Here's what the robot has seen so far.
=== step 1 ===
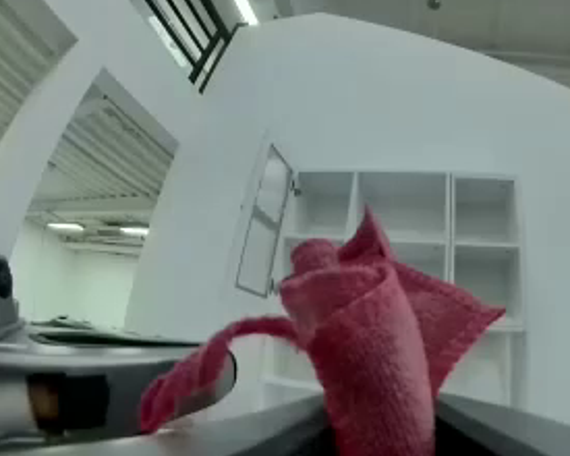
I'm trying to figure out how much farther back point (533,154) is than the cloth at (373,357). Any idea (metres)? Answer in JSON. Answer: {"estimate_m": 1.13}
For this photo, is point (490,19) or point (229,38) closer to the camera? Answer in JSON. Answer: {"estimate": "point (229,38)"}
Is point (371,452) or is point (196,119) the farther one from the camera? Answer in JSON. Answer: {"estimate": "point (196,119)"}
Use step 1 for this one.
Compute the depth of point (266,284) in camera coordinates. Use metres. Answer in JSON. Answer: {"estimate_m": 1.20}
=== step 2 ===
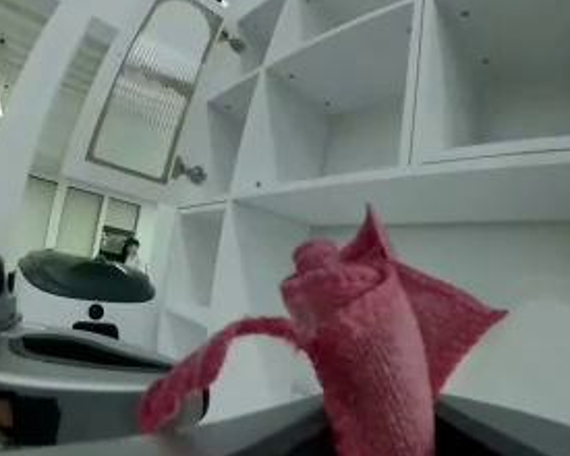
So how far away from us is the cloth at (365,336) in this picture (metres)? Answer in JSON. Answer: {"estimate_m": 0.07}
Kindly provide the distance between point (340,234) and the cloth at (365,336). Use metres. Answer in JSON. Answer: {"estimate_m": 0.65}
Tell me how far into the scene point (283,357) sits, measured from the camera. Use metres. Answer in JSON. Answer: {"estimate_m": 0.71}
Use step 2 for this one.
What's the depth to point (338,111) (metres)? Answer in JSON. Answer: {"estimate_m": 0.79}
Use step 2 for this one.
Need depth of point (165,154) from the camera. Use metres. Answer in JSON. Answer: {"estimate_m": 0.84}
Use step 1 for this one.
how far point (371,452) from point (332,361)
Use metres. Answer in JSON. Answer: {"estimate_m": 0.03}
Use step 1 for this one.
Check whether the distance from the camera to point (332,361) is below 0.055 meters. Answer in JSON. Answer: {"estimate": false}
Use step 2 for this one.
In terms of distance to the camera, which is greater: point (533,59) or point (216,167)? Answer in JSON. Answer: {"estimate": "point (216,167)"}
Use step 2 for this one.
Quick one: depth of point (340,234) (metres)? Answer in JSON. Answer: {"estimate_m": 0.71}
